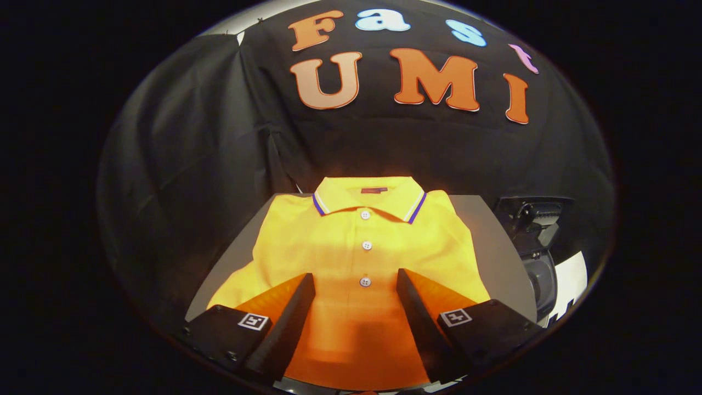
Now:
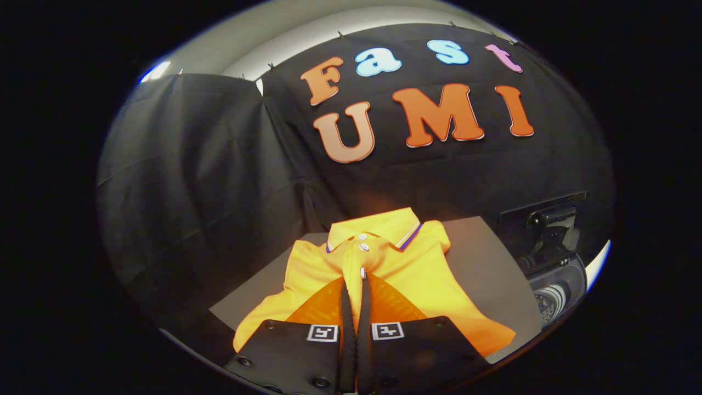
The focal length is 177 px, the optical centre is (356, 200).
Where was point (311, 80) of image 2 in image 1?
[299, 29]
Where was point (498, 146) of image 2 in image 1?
[489, 123]
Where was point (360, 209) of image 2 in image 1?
[330, 160]
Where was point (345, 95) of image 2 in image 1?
[335, 44]
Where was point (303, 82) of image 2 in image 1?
[289, 30]
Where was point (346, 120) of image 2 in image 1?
[330, 67]
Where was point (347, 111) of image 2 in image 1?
[334, 58]
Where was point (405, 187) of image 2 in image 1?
[384, 143]
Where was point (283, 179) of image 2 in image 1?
[249, 126]
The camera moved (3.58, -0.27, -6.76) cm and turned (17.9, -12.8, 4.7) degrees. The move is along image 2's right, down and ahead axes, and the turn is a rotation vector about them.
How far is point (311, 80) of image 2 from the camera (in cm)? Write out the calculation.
Match in image 1: (299, 29)
Lens distortion: too large to triangulate
Depth by eye ≈ 76.2 cm
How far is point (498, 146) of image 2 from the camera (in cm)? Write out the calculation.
Match in image 1: (489, 123)
Lens distortion: too large to triangulate
Depth by eye ≈ 58.1 cm
